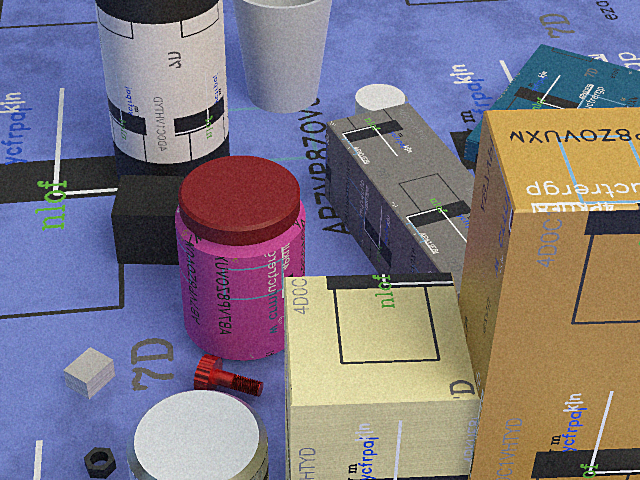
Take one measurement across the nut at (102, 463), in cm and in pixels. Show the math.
Real size ≈ 1.7 cm
Edges: (85, 463), (115, 463)
Apparent size = 115 − 85 = 30 px
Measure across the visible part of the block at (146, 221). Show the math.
Real size ≈ 6.2 cm
Edges: (145, 263), (148, 176)
Apparent size = √((148 − 145)² + (263 − 176)²) = 87 px
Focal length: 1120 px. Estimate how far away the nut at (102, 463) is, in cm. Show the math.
Depth = focal length × real size / apparent size = 1120 × 1.7 / 30 = 63.5 cm
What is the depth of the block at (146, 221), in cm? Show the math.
Depth = focal length × real size / apparent size = 1120 × 6.2 / 87 = 79.8 cm
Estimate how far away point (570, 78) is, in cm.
95.3
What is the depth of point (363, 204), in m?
0.78
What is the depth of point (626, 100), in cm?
92.8
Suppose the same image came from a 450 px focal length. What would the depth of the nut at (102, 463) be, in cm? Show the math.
Depth = focal length × real size / apparent size = 450 × 1.7 / 30 = 25.5 cm
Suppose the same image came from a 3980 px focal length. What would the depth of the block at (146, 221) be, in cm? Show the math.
Depth = focal length × real size / apparent size = 3980 × 6.2 / 87 = 283.6 cm
